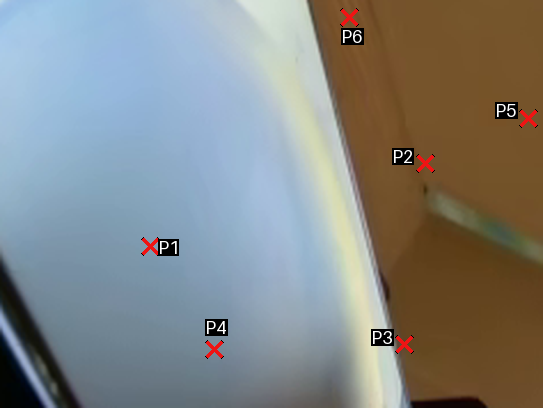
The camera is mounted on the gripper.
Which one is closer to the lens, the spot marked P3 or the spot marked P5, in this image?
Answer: the spot marked P5
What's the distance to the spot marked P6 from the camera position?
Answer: ~0.654 metres
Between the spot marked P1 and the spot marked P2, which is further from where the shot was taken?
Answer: the spot marked P2
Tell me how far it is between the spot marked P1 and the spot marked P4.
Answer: ~0.012 metres
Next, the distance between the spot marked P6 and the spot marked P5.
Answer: ~0.192 metres
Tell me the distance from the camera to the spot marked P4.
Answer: ~0.065 metres
